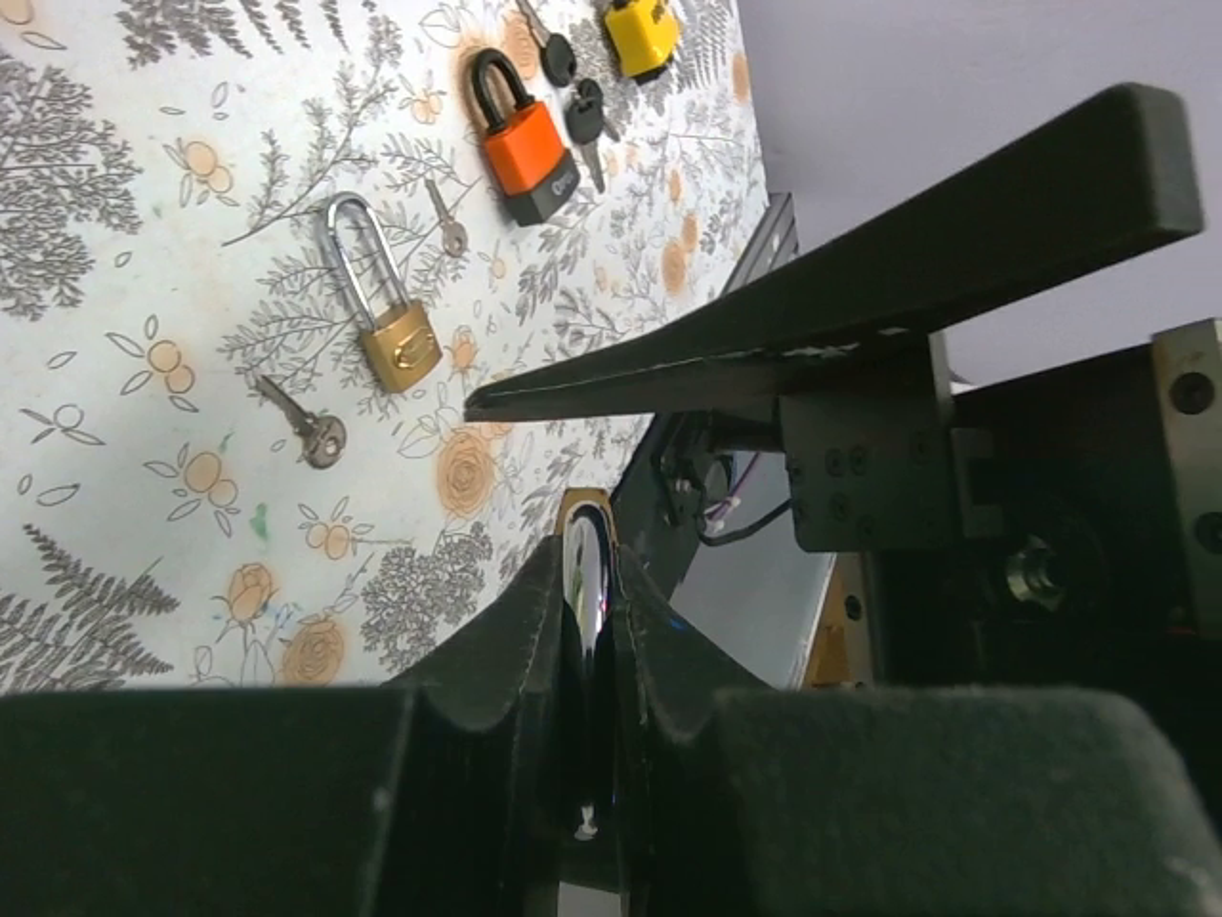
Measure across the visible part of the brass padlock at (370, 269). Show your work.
Physical size ≈ 7.3 cm
Opposite edges: (341, 193), (415, 383)
Size in pixels = sqrt((415 - 341)^2 + (383 - 193)^2) = 204 px
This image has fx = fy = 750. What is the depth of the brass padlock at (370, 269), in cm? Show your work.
Depth = focal length * physical size / size in pixels = 750 * 7.3 / 204 = 26.8 cm
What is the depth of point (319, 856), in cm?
3.0
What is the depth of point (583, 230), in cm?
41.9
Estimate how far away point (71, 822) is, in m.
0.03
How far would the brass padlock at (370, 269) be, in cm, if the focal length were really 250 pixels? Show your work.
Depth = focal length * physical size / size in pixels = 250 * 7.3 / 204 = 8.9 cm
